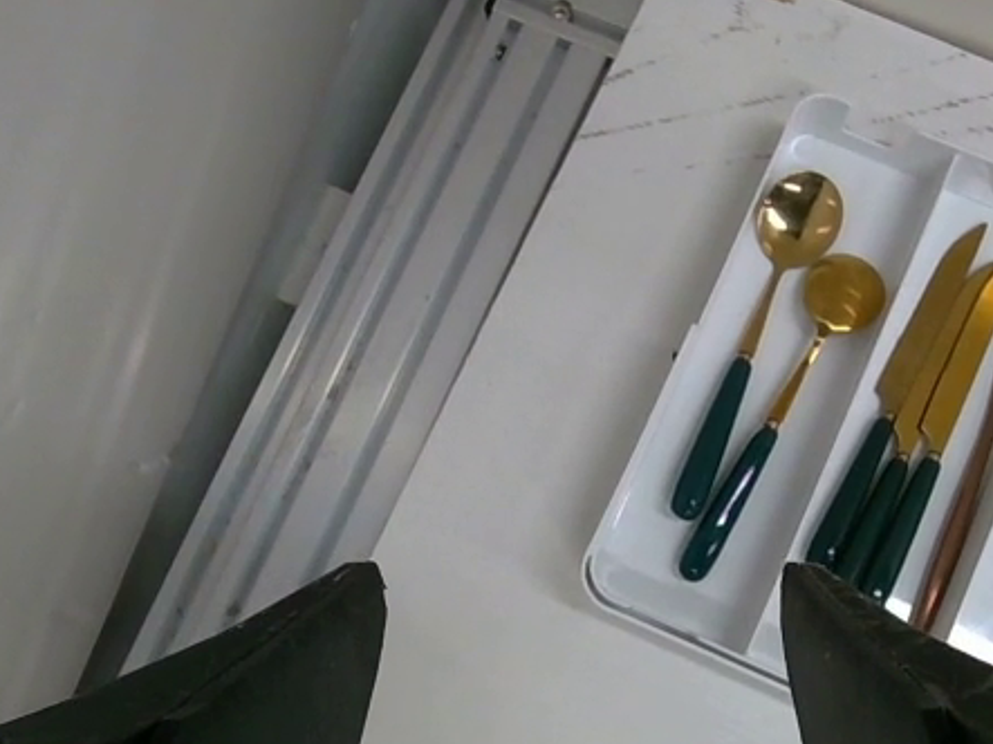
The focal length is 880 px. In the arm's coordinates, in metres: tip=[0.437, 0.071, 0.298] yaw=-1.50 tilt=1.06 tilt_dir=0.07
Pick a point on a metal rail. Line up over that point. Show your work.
Metal rail: pixel (404, 296)
Where the gripper would land: (598, 619)
Offset right in the picture ≈ -0.102 m
Offset up in the picture ≈ 0.171 m
Picture right, in the arm's axes = (cos(yaw), sin(yaw)) = (cos(-1.50), sin(-1.50)) = (0.071, -0.997)
Picture up, in the arm's axes = (-sin(yaw), cos(yaw)) = (0.997, 0.071)
Move = offset right × picture right + offset up × picture up = -0.102 × (0.071, -0.997) + 0.171 × (0.997, 0.071) = (0.163, 0.114) m
Goal = tip + move = (0.437, 0.071) + (0.163, 0.114) = (0.600, 0.185) m
Distance to move = √(0.163² + 0.114²) = 0.199 m
Already lined up (within 0.02 m)? 0.199 ≥ 0.02, so no
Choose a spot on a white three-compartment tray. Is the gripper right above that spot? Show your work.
White three-compartment tray: pixel (648, 586)
Where the gripper would land: (598, 619)
Offset right in the picture ≈ 0.024 m
Offset up in the picture ≈ 0.015 m
Picture right, in the arm's axes = (cos(yaw), sin(yaw)) = (cos(-1.50), sin(-1.50)) = (0.071, -0.997)
Picture up, in the arm's axes = (-sin(yaw), cos(yaw)) = (0.997, 0.071)
Move = offset right × picture right + offset up × picture up = 0.024 × (0.071, -0.997) + 0.015 × (0.997, 0.071) = (0.017, -0.023) m
Goal = tip + move = (0.437, 0.071) + (0.017, -0.023) = (0.454, 0.048) m
Distance to move = √(0.017² + (-0.023)²) = 0.029 m
Lined up (within 0.02 m)? 0.029 ≥ 0.02, so no
